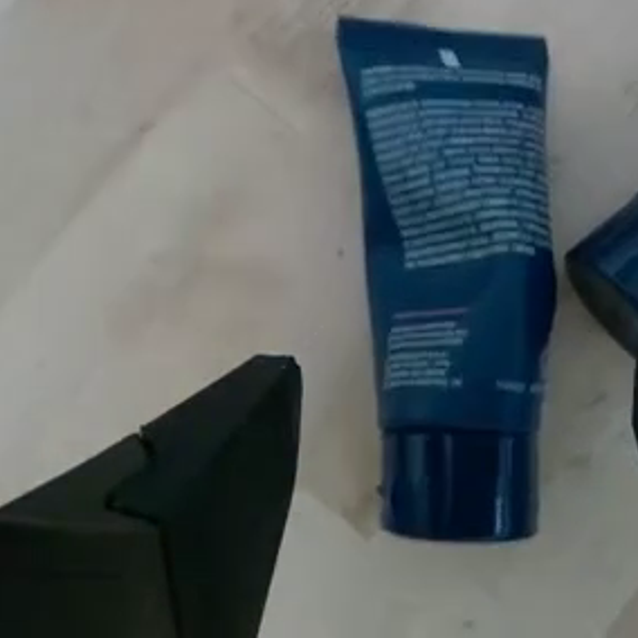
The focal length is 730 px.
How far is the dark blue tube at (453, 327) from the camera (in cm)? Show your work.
Actual size ≈ 9.4 cm
Edges: (441, 30), (462, 540)
Size in the image = √((462 - 441)² + (540 - 30)²) = 510 px
Depth = focal length × actual size / size in the image = 730 × 9.4 / 510 = 13.5 cm
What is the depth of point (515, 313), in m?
0.125
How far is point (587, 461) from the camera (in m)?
0.143
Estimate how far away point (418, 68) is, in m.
0.140
